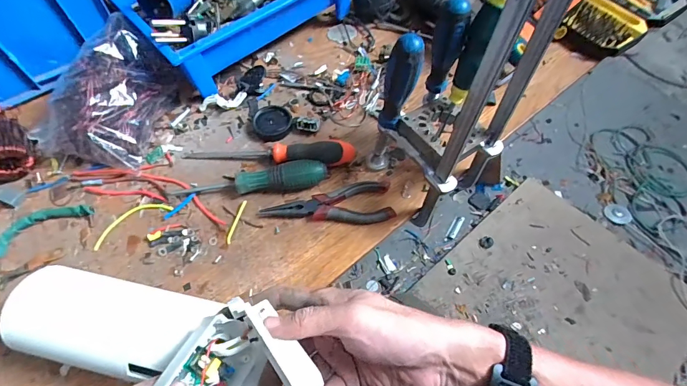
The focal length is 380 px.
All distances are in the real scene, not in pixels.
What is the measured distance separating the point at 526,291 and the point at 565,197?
0.418 meters

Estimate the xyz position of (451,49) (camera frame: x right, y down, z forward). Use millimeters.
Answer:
(111, -148, 387)

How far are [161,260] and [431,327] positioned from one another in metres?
0.314

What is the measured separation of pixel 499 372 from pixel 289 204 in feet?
0.915

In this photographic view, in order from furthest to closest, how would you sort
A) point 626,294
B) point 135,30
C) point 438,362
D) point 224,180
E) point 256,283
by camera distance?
1. point 626,294
2. point 135,30
3. point 224,180
4. point 256,283
5. point 438,362

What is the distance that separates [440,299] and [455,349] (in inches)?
34.24

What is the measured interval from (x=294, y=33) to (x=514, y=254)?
3.058 ft

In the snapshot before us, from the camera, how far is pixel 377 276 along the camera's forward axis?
114.5 cm

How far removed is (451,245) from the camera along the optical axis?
1203 millimetres

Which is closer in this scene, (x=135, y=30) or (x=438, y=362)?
(x=438, y=362)

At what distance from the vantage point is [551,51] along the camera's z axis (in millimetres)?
585

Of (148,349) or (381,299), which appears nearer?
(381,299)

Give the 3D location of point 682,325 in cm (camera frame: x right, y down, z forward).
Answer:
(93.5, 36.7, 103.4)

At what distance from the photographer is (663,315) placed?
3.434 ft

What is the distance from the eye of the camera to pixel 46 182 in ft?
1.567

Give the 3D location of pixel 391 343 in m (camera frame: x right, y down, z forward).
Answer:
(0.032, 0.101, 0.250)

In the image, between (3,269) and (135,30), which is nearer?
(3,269)

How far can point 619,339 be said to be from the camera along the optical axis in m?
1.043

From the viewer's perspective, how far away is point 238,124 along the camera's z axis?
526mm

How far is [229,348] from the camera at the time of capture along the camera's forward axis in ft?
0.910

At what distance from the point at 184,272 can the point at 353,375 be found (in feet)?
0.758

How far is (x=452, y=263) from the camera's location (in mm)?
1146

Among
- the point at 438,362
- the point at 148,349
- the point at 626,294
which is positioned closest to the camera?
the point at 438,362
